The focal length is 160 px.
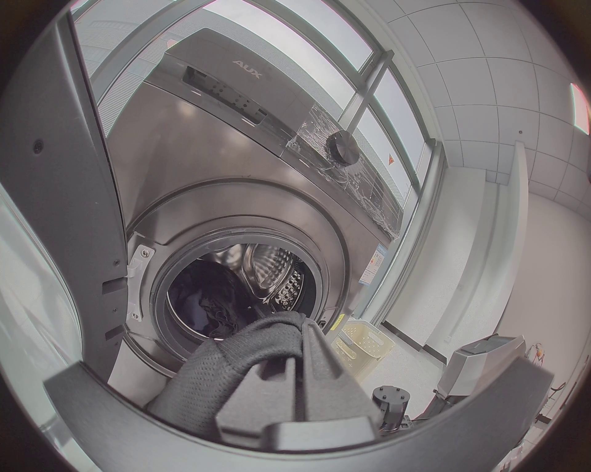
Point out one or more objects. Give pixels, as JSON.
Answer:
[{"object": "cloth", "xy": [215, 381]}]

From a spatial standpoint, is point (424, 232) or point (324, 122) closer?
point (324, 122)

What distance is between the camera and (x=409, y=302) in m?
1.867

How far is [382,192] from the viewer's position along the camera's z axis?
32.1 cm

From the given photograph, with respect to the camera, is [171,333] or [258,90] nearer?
[258,90]

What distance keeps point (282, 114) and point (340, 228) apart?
21.0cm

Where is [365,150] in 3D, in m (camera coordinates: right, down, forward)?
(0.642, -0.778, 1.286)

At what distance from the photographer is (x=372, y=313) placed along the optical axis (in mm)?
1793

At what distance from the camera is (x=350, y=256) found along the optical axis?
32.8 centimetres

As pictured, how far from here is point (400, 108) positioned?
1339 mm

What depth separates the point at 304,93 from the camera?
0.190 m

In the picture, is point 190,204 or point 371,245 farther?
point 371,245

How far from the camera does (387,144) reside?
142.9cm

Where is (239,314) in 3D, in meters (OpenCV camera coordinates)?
(-0.162, 0.229, 0.423)

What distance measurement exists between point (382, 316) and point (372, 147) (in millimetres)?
2086

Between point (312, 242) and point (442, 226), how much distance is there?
8.777 feet

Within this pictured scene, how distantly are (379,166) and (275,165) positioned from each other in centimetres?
165.5

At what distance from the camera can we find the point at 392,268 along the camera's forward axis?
1.844 meters
